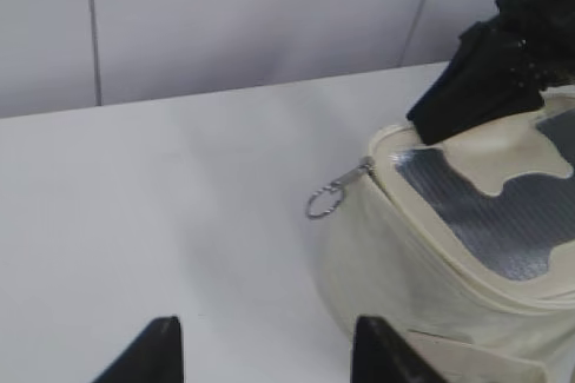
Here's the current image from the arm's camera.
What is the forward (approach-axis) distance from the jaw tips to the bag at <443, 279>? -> about 0.162 m
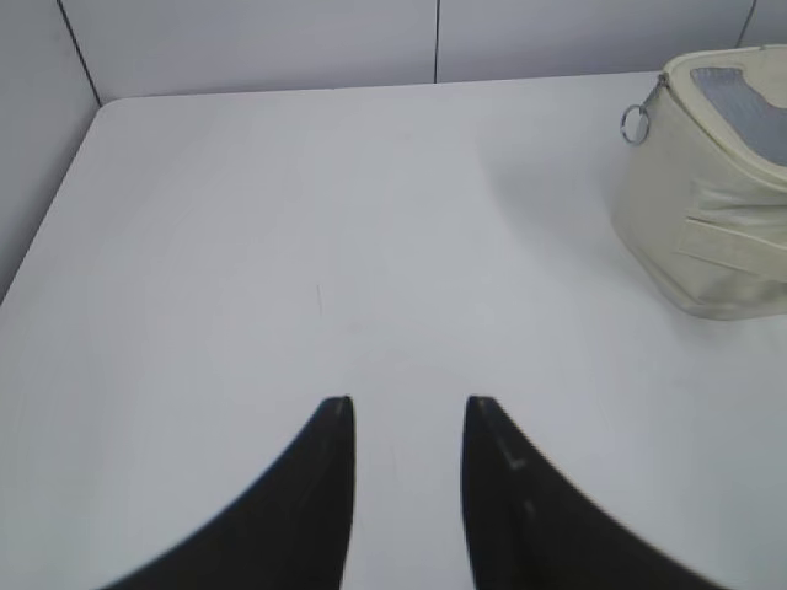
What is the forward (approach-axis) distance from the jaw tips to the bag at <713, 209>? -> about 0.283 m
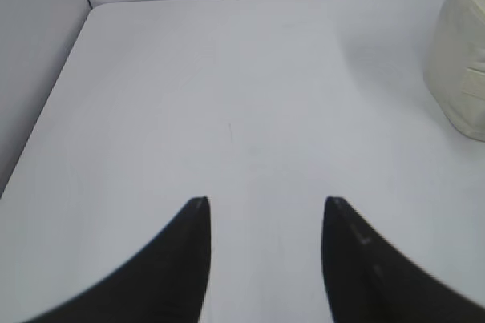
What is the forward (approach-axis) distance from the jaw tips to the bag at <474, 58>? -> about 0.291 m
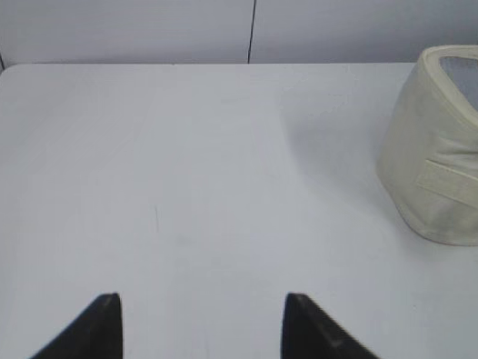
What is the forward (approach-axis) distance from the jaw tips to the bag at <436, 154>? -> about 0.287 m
